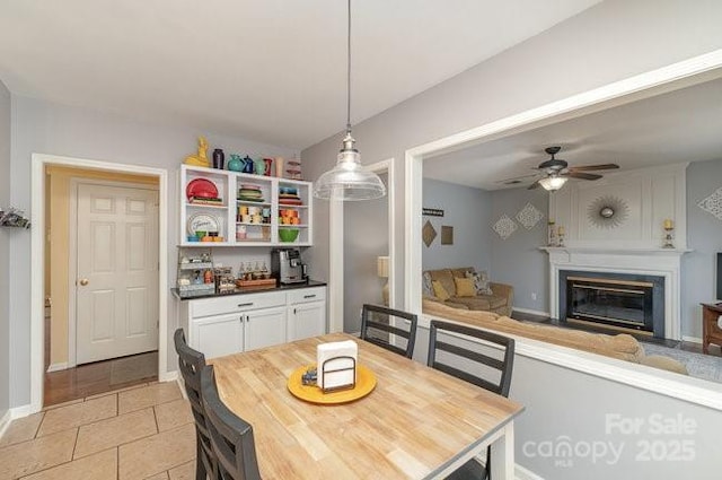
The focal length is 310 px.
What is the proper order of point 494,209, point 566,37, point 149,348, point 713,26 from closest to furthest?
point 713,26 → point 566,37 → point 149,348 → point 494,209

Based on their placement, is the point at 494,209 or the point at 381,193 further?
the point at 494,209

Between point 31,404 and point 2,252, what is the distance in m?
1.24

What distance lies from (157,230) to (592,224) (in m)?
6.50

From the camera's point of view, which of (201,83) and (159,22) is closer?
(159,22)

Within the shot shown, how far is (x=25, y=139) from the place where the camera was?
8.05 feet

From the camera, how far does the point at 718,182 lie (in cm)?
411

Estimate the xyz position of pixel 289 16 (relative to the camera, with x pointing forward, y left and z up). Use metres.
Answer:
(1.62, 0.38, 1.17)

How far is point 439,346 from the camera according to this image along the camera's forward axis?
166 cm

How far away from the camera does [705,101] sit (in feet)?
7.90

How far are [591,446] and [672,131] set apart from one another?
10.7ft

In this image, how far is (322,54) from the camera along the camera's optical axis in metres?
1.95

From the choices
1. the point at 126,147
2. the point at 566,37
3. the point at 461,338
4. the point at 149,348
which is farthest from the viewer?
the point at 149,348

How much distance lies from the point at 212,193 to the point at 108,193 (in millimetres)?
1385

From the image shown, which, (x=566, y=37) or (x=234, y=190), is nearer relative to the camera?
(x=566, y=37)

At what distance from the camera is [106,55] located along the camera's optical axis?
1948mm

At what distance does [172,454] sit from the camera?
2.02 meters

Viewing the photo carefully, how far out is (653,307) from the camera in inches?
178

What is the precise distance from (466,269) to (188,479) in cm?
487

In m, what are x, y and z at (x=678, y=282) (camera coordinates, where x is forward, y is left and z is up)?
(4.34, -4.48, -0.60)

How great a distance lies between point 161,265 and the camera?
9.84ft

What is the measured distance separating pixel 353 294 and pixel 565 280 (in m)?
3.86

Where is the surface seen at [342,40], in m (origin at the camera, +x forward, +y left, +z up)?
(1.80, 0.11, 1.17)
